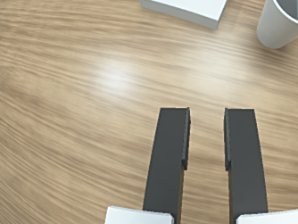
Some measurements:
Question: Report the point-to-point distance between point 230,5 and the cup at 295,4.
Options: 50.3 cm | 11.2 cm | 23.7 cm | 106.7 cm
Answer: 11.2 cm

Question: Report the point-to-point distance between point 94,30 and point 194,133.
Options: 52.4 cm | 25.2 cm
Answer: 25.2 cm

Question: Report the point-to-point distance between point 145,35 and point 251,63.
Options: 25.7 cm | 17.6 cm
Answer: 17.6 cm

Question: Report the point-to-point distance between point 127,42 and point 51,70.
Options: 16.5 cm | 4.6 cm | 7.0 cm | 10.7 cm
Answer: 16.5 cm

Question: Who's closer to the camera, the cup at 295,4 or point 51,70?
Options: point 51,70 | the cup at 295,4
Answer: the cup at 295,4

Question: please estimate depth for point 145,35
Options: 31.7 cm | 50.1 cm
Answer: 31.7 cm

Question: Next: point 230,5 or point 94,30, which is closer to the camera?
Options: point 230,5 | point 94,30
Answer: point 230,5

